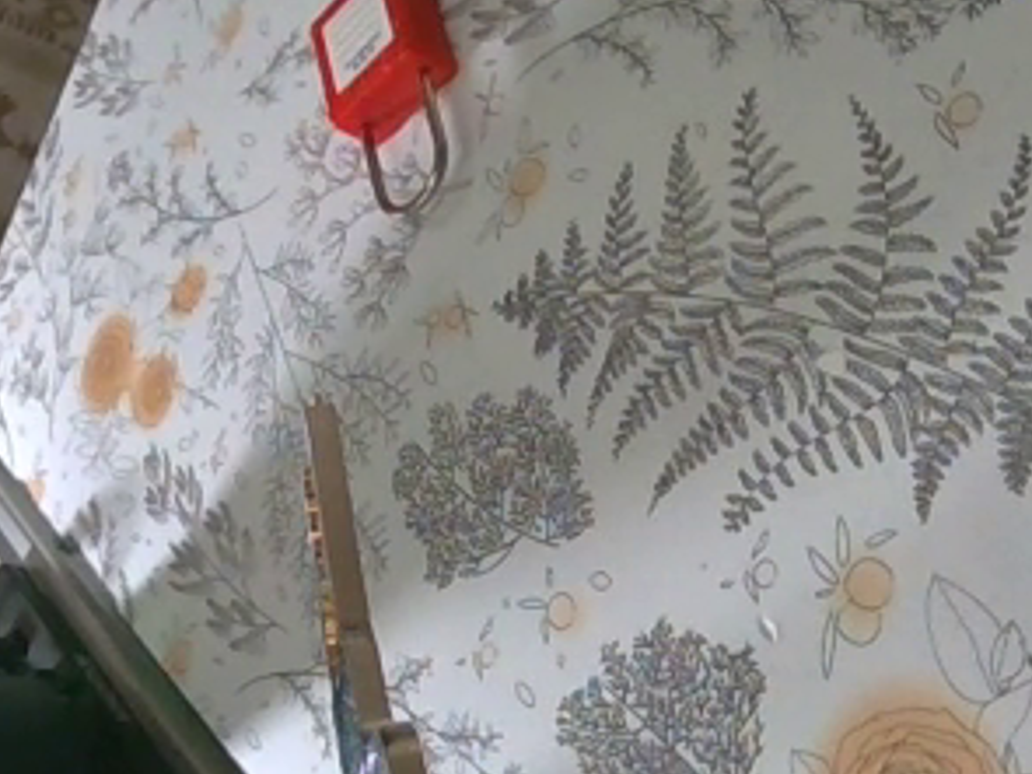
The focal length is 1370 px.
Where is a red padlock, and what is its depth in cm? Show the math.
Location: (376, 40)
Edge pixels: (326, 104), (457, 65)
Size in pixels = sqrt((457 - 326)^2 + (104 - 65)^2) = 137 px
Real size ≈ 4.2 cm
Depth = focal length * real size / size in pixels = 1370 * 4.2 / 137 = 42.0 cm
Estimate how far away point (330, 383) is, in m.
0.42
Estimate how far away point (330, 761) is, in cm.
38.4
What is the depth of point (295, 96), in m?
0.48
